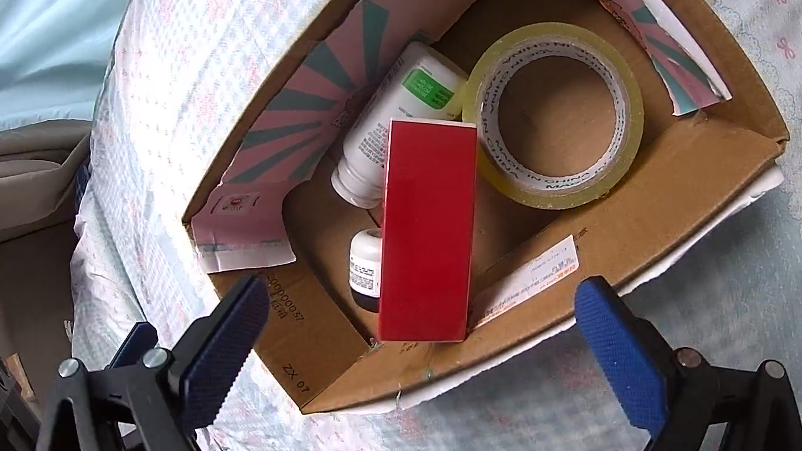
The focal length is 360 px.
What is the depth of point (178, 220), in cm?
42.5
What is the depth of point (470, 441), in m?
0.27
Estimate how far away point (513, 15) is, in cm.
20.2
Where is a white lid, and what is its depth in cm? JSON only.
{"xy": [348, 184], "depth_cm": 23.1}
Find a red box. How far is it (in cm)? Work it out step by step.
Location: (430, 158)
Edges: (421, 340), (433, 121)
Size in pixels = √((433 − 421)² + (340 − 121)²) = 219 px
Real size ≈ 10.3 cm
Depth = focal length × real size / size in pixels = 360 × 10.3 / 219 = 16.9 cm
